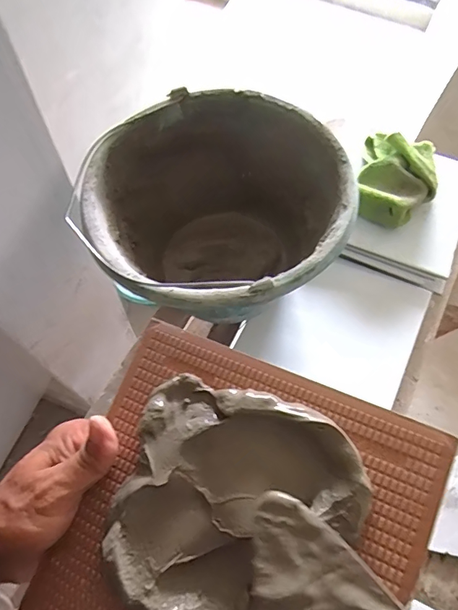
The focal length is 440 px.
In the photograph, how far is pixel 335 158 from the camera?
46.4 centimetres

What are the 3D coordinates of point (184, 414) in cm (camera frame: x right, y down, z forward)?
(-2.7, 6.7, 27.1)

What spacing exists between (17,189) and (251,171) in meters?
0.280

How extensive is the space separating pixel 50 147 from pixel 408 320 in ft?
1.487

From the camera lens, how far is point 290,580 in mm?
201

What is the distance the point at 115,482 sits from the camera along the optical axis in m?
0.273

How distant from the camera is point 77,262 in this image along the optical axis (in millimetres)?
569

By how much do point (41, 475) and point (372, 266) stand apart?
0.454 meters

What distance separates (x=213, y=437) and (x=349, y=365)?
0.338 meters

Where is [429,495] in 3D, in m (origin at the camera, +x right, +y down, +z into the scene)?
(0.107, 0.102, 0.234)

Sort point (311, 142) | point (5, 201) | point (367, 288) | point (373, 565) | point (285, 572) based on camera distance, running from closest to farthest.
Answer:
point (285, 572) → point (373, 565) → point (5, 201) → point (311, 142) → point (367, 288)

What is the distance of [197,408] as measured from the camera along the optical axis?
0.272 m

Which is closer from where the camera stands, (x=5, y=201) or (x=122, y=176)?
(x=5, y=201)

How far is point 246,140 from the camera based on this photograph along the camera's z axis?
531 millimetres

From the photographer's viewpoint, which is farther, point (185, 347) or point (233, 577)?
point (185, 347)

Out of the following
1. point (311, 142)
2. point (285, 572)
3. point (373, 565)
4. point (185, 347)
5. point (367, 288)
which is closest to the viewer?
point (285, 572)

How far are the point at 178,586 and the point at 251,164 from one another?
0.457 metres

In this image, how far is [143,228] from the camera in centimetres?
55.8

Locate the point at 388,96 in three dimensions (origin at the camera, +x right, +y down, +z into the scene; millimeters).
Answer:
(790, -1035, 2181)

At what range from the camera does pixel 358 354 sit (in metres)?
0.555

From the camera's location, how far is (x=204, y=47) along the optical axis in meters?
1.458

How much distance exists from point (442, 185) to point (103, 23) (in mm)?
876

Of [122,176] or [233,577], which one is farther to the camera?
[122,176]
